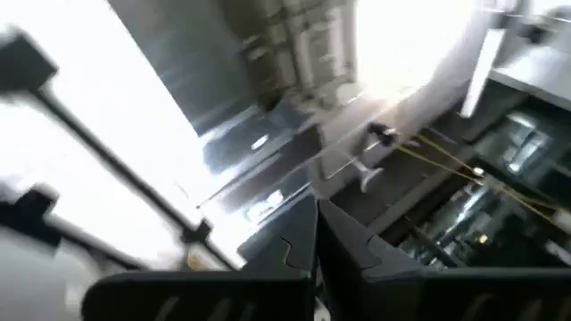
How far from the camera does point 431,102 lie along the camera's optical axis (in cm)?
276.4

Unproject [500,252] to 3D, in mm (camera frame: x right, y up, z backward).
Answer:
(1865, -821, -2556)

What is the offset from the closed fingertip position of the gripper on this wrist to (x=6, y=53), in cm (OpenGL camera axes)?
(-59.1, 23.8, -48.0)

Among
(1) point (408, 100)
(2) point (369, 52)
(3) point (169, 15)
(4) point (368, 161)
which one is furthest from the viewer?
(4) point (368, 161)

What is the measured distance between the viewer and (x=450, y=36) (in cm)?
226.5

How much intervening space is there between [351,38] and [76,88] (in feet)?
4.725

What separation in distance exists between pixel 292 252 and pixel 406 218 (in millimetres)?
3146

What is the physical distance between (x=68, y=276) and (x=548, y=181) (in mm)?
3712

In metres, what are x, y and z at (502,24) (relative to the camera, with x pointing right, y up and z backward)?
(1.720, 1.104, -2.326)

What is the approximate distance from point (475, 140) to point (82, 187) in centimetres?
350.9

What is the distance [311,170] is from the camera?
232.9cm

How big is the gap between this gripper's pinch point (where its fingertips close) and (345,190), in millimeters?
3011

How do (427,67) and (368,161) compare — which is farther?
(368,161)

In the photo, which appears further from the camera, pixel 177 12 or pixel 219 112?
pixel 219 112

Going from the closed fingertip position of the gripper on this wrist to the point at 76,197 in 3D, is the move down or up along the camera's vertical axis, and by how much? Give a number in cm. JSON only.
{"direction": "down", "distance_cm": 7.5}

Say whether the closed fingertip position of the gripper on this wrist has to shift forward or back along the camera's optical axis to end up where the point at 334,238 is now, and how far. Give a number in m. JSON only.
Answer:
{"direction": "back", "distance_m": 0.032}

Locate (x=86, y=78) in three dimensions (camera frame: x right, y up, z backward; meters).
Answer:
(-0.588, 0.238, -0.825)

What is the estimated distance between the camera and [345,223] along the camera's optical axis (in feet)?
0.271

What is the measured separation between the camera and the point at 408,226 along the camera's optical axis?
9.563ft

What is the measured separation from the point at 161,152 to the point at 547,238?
2917mm

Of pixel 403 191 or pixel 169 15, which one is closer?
pixel 169 15

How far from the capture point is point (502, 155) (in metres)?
3.064

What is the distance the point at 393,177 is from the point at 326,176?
0.927 metres

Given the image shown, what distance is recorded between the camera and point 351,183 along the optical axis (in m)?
2.910

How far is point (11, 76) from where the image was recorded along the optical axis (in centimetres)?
59.6

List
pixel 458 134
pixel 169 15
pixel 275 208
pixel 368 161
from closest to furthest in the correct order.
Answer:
pixel 169 15 → pixel 275 208 → pixel 368 161 → pixel 458 134

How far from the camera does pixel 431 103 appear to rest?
2776 mm
